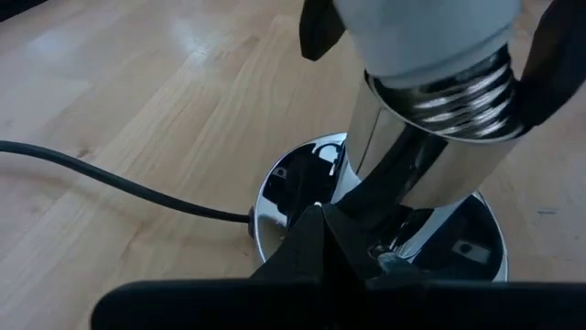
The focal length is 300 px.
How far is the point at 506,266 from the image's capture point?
0.119 m

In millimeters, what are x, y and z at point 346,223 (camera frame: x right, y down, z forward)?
(15, 17, 89)

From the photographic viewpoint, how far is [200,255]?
0.122 m

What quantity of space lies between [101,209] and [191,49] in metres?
0.145

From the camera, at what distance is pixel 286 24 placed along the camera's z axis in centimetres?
26.4

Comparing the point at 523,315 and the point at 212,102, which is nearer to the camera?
the point at 523,315

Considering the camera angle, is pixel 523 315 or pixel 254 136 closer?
pixel 523 315

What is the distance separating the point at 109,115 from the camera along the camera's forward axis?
174 millimetres

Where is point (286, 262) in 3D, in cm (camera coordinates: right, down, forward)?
(-0.2, 2.1, 6.5)

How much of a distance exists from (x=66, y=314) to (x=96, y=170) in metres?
0.064

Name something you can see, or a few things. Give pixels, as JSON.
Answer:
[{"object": "black cord", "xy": [109, 179]}]

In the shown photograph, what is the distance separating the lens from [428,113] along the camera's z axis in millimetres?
76

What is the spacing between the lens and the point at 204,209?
13.0 cm

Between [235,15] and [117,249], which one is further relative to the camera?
[235,15]

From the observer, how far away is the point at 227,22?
10.22 inches

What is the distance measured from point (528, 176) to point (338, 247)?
0.144 metres

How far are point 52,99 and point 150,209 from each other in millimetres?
113

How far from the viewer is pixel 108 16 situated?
0.256 meters
